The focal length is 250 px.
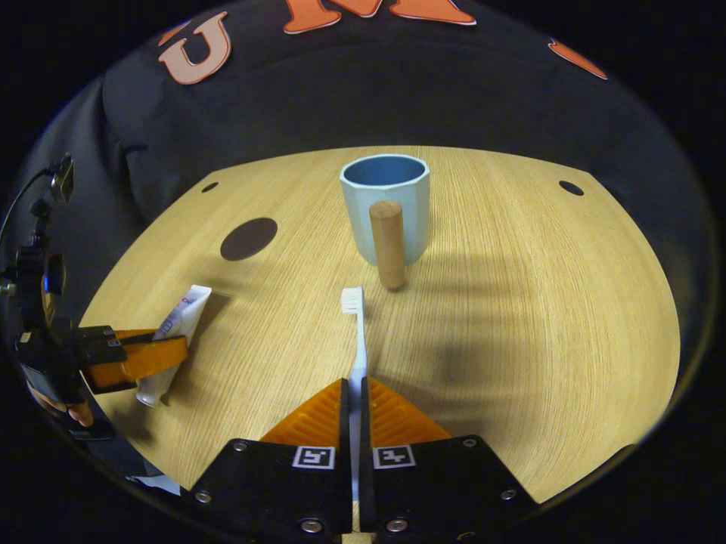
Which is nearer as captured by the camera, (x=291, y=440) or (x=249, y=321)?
(x=291, y=440)

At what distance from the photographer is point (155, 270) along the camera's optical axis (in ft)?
0.991

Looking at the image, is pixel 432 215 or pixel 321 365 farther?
pixel 432 215

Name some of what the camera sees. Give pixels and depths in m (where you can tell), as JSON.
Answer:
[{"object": "toothbrush", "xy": [361, 349]}, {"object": "coaster", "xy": [249, 238], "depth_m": 0.297}, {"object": "cup", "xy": [387, 211], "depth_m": 0.140}]

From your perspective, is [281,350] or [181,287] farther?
[181,287]

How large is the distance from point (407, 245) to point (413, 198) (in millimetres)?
50

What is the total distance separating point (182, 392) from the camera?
6.22 inches

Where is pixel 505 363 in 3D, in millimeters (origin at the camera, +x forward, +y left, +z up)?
(148, -109, -77)

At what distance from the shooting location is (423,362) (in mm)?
163

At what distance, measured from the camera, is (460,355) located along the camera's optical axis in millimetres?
161

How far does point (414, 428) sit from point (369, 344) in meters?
0.099

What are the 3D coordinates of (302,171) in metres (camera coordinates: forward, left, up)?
(0.420, 0.113, 0.222)

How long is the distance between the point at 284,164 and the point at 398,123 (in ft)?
0.868

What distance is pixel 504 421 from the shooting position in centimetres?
11.7

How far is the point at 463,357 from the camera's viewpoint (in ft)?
0.523

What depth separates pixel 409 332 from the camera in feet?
0.592

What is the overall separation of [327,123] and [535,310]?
0.516 m

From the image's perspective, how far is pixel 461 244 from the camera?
23.6cm
